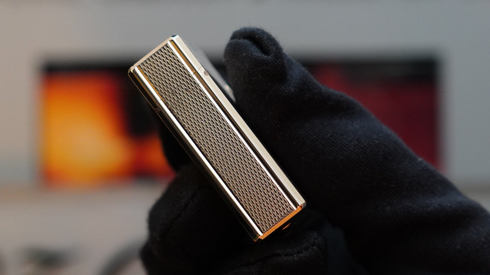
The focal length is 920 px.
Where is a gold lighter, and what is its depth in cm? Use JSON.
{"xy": [217, 134], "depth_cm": 22.3}
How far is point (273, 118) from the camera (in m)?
0.228
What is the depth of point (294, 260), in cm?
22.4
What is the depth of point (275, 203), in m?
0.218
